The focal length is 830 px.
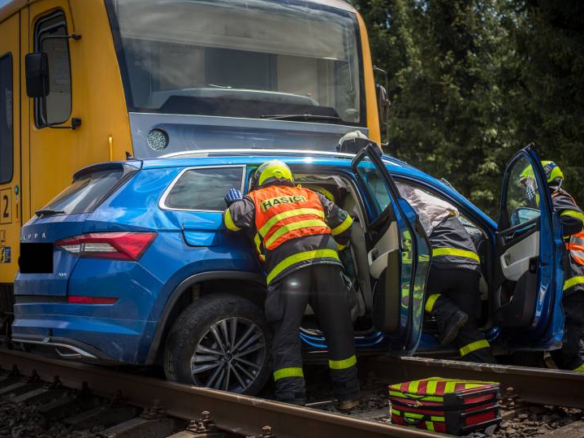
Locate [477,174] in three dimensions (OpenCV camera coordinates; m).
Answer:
(4.60, -1.11, 20.50)

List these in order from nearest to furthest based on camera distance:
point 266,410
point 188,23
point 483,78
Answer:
1. point 266,410
2. point 188,23
3. point 483,78

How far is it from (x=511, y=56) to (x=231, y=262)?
1321 centimetres

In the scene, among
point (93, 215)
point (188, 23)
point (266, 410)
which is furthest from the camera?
point (188, 23)

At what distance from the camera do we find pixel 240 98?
7.65m

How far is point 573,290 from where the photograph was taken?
6.56 metres

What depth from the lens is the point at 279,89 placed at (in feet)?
26.1

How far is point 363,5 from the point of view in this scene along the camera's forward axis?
29.1 metres

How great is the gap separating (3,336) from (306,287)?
471cm

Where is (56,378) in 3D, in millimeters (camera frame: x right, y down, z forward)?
(-1867, 1262, 6578)

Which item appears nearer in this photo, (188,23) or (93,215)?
(93,215)

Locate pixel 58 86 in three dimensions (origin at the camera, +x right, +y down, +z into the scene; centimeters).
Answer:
(-217, -123, 771)

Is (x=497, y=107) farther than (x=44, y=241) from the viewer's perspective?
Yes

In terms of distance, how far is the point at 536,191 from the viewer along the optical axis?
20.2ft

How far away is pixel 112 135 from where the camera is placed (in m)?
7.01

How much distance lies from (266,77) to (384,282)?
2.91m

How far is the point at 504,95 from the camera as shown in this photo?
17.0 metres

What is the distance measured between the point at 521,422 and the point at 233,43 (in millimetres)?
4545

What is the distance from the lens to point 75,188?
19.8 feet

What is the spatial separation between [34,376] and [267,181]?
114 inches

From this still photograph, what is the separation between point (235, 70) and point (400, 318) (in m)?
3.16

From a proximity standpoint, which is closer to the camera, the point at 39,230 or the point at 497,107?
the point at 39,230

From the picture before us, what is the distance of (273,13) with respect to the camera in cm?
805
